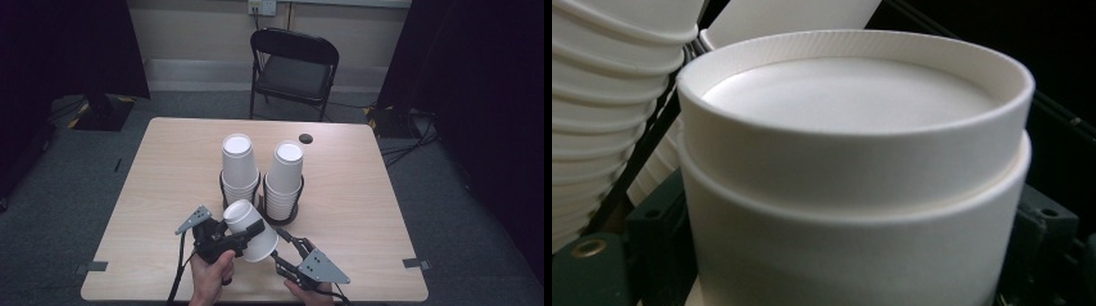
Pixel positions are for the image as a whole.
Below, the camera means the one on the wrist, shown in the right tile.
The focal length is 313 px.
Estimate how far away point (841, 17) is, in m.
0.171
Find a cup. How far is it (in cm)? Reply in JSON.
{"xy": [849, 176], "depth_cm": 4.3}
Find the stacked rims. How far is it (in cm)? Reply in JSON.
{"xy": [577, 111], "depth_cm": 11.4}
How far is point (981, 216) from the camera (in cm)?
5.0
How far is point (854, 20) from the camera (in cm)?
17.7
